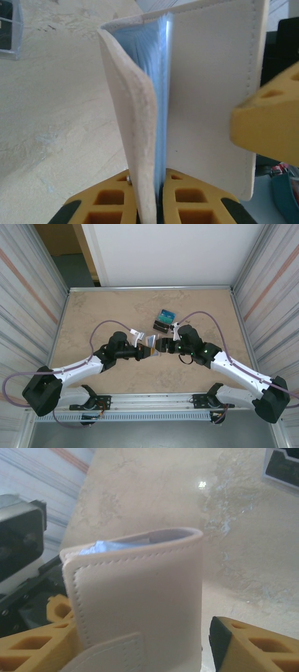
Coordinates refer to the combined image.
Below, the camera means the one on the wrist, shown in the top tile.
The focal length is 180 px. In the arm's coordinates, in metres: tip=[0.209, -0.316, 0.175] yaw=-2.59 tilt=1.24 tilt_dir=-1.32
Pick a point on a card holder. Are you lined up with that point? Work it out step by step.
Card holder: pixel (210, 84)
Going straight down, the gripper lands at: (149, 177)
Gap right in the image ~ 0.002 m
Gap up in the image ~ 0.036 m
Image right, in the arm's axes = (cos(yaw), sin(yaw)) = (cos(-2.59), sin(-2.59)) = (-0.852, -0.524)
Image up, in the arm's axes = (-sin(yaw), cos(yaw)) = (0.524, -0.852)
Move = gap right * image right + gap up * image up = 0.002 * (-0.852, -0.524) + 0.036 * (0.524, -0.852) = (0.017, -0.032) m
Target = tip + move = (0.209, -0.316) + (0.017, -0.032) = (0.226, -0.348) m
Distance to move = sqrt(0.017**2 + (-0.032)**2) = 0.036 m
Lined up (within 0.02 m)? 0.036 >= 0.02, so no
